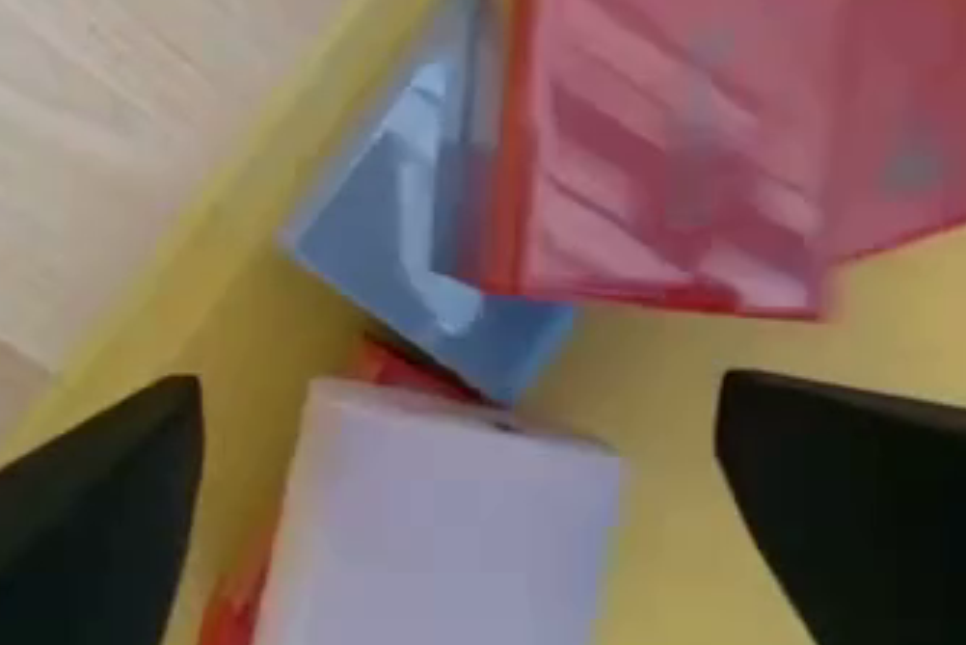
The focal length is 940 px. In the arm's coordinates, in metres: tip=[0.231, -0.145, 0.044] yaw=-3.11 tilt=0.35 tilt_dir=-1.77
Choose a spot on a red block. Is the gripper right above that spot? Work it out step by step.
Red block: at (721, 85)
Where the gripper would land: (457, 400)
Gap right in the image ≈ 0.030 m
Gap up in the image ≈ 0.039 m
Image right, in the arm's axes = (cos(yaw), sin(yaw)) = (cos(-3.11), sin(-3.11)) = (-1.000, -0.032)
Image up, in the arm's axes = (-sin(yaw), cos(yaw)) = (0.032, -1.000)
Move = gap right · image right + gap up · image up = 0.030 · (-1.000, -0.032) + 0.039 · (0.032, -1.000) = (-0.029, -0.040) m
Goal = tip + move = (0.231, -0.145) + (-0.029, -0.040) = (0.202, -0.185) m
Length of the move = √((-0.029)² + (-0.040)²) = 0.049 m
Lined up (within 0.02 m)? 0.049 ≥ 0.02, so no
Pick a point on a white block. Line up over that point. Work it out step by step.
White block: at (432, 579)
Where the gripper would land: (457, 400)
Gap right in the image ≈ -0.005 m
Gap up in the image ≈ -0.021 m
Image right, in the arm's axes = (cos(yaw), sin(yaw)) = (cos(-3.11), sin(-3.11)) = (-1.000, -0.032)
Image up, in the arm's axes = (-sin(yaw), cos(yaw)) = (0.032, -1.000)
Move = gap right · image right + gap up · image up = -0.005 · (-1.000, -0.032) + (-0.021) · (0.032, -1.000) = (0.004, 0.021) m
Goal = tip + move = (0.231, -0.145) + (0.004, 0.021) = (0.235, -0.124) m
Length of the move = √(0.004² + 0.021²) = 0.021 m
Already lined up (within 0.02 m)? 0.021 ≥ 0.02, so no
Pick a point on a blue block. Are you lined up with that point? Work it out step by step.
Blue block: at (403, 235)
Where the gripper would land: (457, 400)
Gap right in the image ≈ -0.006 m
Gap up in the image ≈ 0.020 m
Image right, in the arm's axes = (cos(yaw), sin(yaw)) = (cos(-3.11), sin(-3.11)) = (-1.000, -0.032)
Image up, in the arm's axes = (-sin(yaw), cos(yaw)) = (0.032, -1.000)
Move = gap right · image right + gap up · image up = -0.006 · (-1.000, -0.032) + 0.020 · (0.032, -1.000) = (0.007, -0.020) m
Goal = tip + move = (0.231, -0.145) + (0.007, -0.020) = (0.238, -0.165) m
Length of the move = √(0.007² + (-0.020)²) = 0.021 m
Lined up (within 0.02 m)? 0.021 ≥ 0.02, so no
